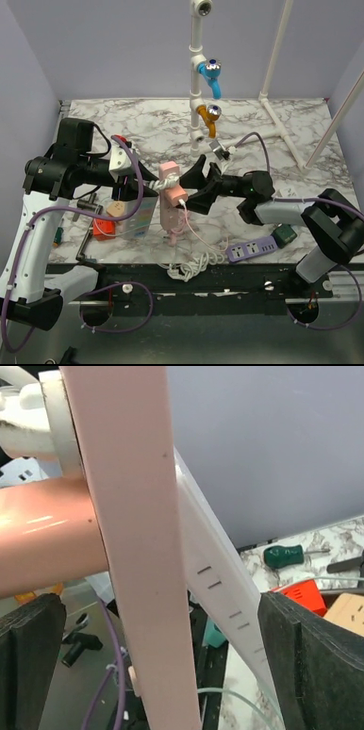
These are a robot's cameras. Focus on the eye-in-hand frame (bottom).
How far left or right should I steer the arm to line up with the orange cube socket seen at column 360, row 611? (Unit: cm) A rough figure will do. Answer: Right 19 centimetres.
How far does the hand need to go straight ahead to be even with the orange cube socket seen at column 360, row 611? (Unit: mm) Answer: 106 millimetres.
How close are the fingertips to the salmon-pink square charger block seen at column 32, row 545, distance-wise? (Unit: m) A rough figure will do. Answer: 0.06 metres.
